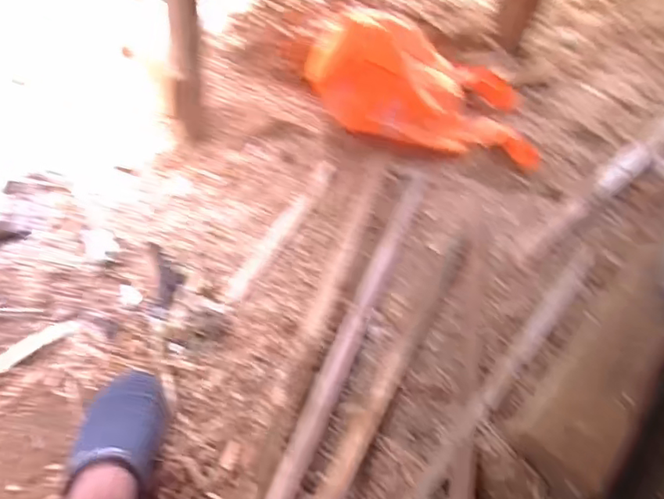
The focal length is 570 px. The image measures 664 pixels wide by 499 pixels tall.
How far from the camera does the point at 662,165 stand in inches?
50.23

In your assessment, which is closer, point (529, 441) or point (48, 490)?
point (48, 490)

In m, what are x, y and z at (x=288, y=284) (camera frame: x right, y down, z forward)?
(-0.073, 0.058, 0.939)

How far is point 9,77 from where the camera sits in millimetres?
1759

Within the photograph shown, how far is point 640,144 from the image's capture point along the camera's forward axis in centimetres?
130.3

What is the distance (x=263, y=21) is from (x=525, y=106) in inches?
25.52

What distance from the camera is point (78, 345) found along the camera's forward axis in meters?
0.807

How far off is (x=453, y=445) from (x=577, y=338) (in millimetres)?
282

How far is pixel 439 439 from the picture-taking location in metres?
0.785

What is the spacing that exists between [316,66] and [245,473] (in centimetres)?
82.0

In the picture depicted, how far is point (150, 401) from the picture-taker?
2.425 feet

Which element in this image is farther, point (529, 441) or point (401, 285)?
point (401, 285)

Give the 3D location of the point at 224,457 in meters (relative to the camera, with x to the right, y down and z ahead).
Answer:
(-0.140, 0.269, 0.729)

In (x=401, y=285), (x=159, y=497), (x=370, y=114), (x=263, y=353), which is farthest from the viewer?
(x=370, y=114)

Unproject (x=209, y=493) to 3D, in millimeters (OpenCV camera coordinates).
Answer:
(-151, 301, 690)

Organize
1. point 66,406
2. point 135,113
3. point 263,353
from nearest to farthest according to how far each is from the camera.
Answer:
point 66,406, point 263,353, point 135,113

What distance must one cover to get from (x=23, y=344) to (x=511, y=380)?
0.703 metres

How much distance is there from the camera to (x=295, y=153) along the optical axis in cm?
112.4

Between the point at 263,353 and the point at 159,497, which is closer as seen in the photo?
the point at 159,497

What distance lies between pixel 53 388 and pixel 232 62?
2.450 feet

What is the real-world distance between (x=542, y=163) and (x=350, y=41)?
462 mm

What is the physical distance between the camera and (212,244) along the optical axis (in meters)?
0.974

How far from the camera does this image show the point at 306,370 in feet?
2.706
